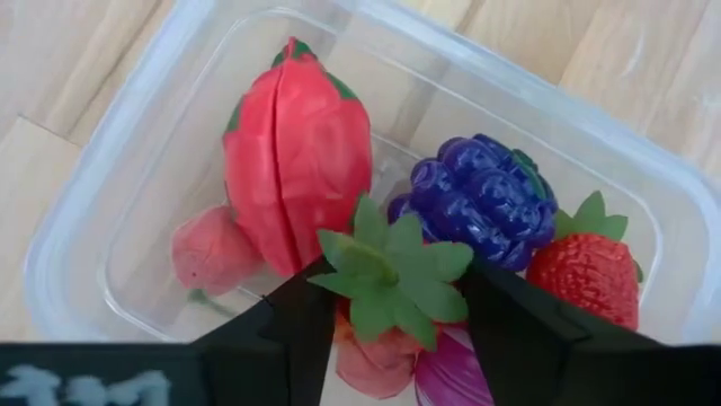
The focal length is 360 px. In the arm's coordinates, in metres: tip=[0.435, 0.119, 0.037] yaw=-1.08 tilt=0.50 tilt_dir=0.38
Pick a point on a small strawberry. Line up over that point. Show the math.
Small strawberry: pixel (584, 270)
Spot straight below the gripper: (397, 267)
Offset right in the picture ≈ 0.054 m
Offset up in the picture ≈ -0.001 m
Picture right, in the arm's axes = (cos(yaw), sin(yaw)) = (cos(-1.08), sin(-1.08)) = (0.471, -0.882)
Picture up, in the arm's axes = (-sin(yaw), cos(yaw)) = (0.882, 0.471)
Move = offset right · picture right + offset up · picture up = 0.054 · (0.471, -0.882) + (-0.001) · (0.882, 0.471) = (0.025, -0.048) m
Target = tip + move = (0.435, 0.119) + (0.025, -0.048) = (0.460, 0.071) m
Distance to move = √(0.025² + (-0.048)²) = 0.054 m
Lined up before the move (within 0.02 m)? 0.054 ≥ 0.02, so no
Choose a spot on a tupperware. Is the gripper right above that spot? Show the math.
Tupperware: pixel (442, 90)
Spot straight below the gripper: (397, 267)
Offset right in the picture ≈ 0.026 m
Offset up in the picture ≈ 0.074 m
Picture right, in the arm's axes = (cos(yaw), sin(yaw)) = (cos(-1.08), sin(-1.08)) = (0.471, -0.882)
Picture up, in the arm's axes = (-sin(yaw), cos(yaw)) = (0.882, 0.471)
Move = offset right · picture right + offset up · picture up = 0.026 · (0.471, -0.882) + 0.074 · (0.882, 0.471) = (0.078, 0.012) m
Target = tip + move = (0.435, 0.119) + (0.078, 0.012) = (0.513, 0.131) m
Distance to move = √(0.078² + 0.012²) = 0.079 m
Lined up (within 0.02 m)? 0.079 ≥ 0.02, so no
